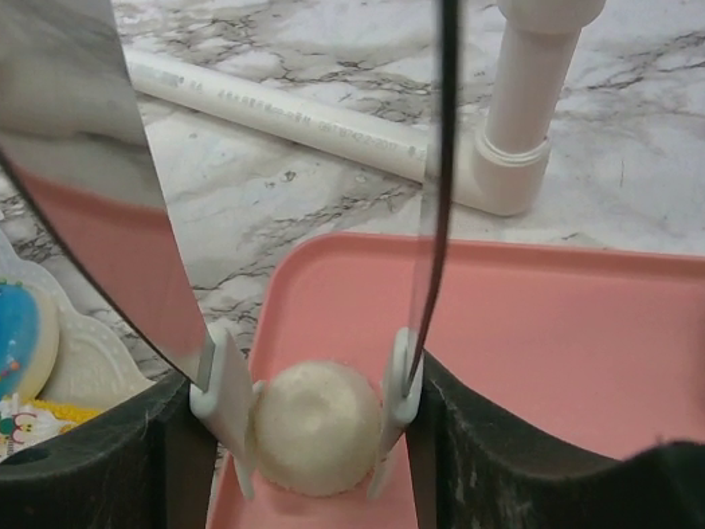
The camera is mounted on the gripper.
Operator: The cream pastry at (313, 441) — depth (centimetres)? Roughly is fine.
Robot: 19
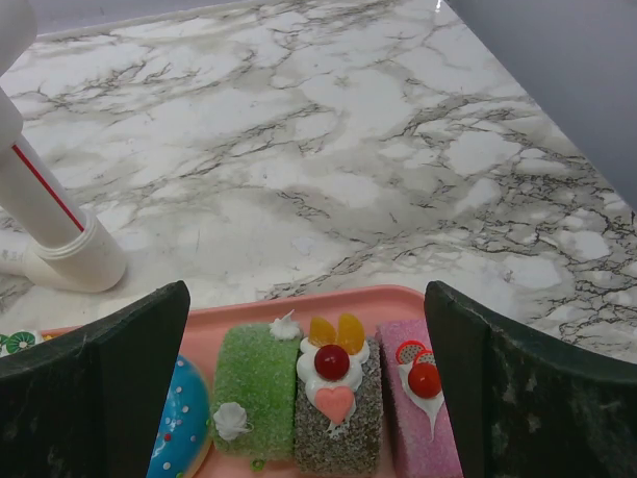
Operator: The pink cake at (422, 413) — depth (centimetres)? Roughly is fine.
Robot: 16
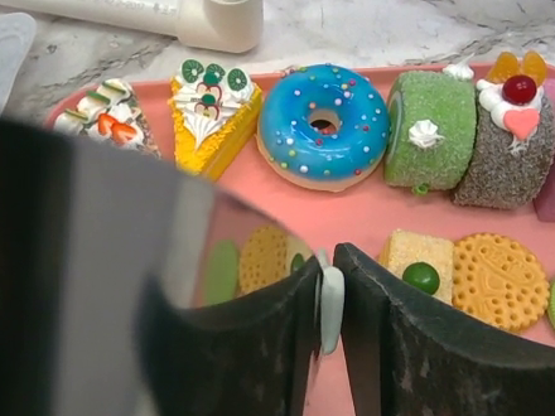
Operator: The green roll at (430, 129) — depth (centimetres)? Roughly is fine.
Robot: 23
